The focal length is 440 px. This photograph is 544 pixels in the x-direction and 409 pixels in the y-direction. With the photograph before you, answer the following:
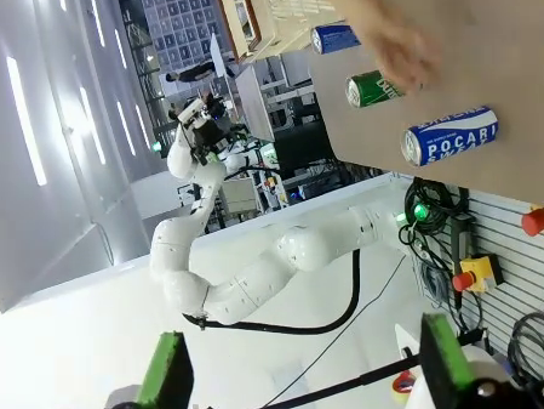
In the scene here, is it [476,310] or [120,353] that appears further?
[120,353]

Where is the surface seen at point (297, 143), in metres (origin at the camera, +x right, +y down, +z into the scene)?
(0.162, -0.391, 2.832)

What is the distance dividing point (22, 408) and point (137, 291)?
845 millimetres

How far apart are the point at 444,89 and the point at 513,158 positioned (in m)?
0.175

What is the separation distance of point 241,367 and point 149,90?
4.641 meters

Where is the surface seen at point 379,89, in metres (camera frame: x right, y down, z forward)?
(0.168, -0.180, 0.661)

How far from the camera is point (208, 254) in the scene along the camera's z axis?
5.284 feet

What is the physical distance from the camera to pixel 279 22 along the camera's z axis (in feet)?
2.779

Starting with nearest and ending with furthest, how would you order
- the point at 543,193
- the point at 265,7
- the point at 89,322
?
1. the point at 543,193
2. the point at 265,7
3. the point at 89,322

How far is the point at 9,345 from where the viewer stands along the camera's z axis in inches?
63.32

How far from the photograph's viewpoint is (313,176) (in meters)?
2.902

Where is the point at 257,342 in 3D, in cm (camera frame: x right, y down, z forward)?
(-5.8, 51.5, 159.4)

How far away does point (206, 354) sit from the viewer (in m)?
1.586

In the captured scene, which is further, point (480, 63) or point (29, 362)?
point (29, 362)

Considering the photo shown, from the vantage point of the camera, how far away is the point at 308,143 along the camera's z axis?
284.0 cm

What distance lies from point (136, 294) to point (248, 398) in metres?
0.582

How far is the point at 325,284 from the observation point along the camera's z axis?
62.77 inches

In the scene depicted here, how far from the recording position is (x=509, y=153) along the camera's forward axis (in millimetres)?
568

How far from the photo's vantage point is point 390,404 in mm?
1596

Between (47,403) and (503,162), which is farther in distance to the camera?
(47,403)

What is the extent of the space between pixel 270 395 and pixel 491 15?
1.500 metres

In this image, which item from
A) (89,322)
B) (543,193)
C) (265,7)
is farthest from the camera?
(89,322)

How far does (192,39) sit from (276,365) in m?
4.393
